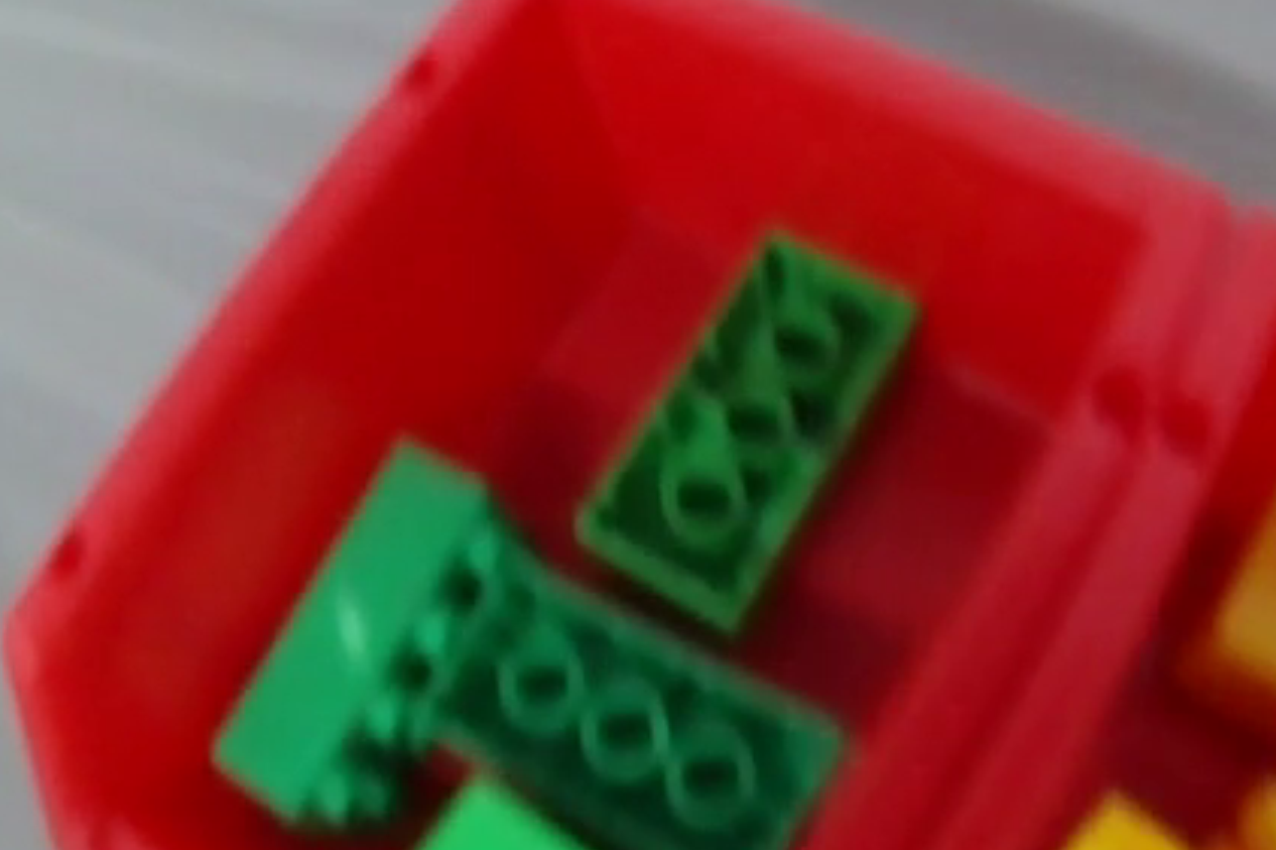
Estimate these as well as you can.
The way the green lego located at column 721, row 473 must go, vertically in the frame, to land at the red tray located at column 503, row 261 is up.
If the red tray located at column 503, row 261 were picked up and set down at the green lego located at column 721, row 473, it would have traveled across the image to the right.
